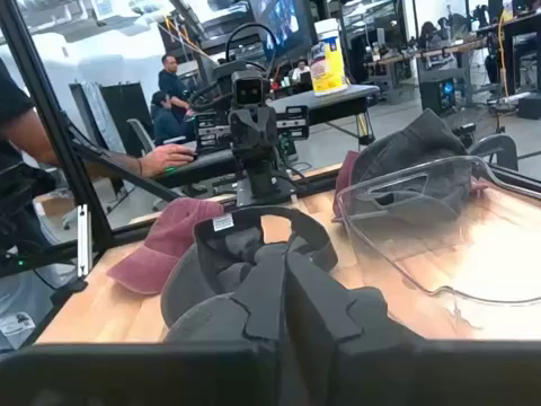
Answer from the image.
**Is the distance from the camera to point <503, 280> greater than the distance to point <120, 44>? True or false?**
False

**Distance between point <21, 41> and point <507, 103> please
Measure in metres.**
4.85 m

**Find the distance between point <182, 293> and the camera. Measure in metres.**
0.44 m

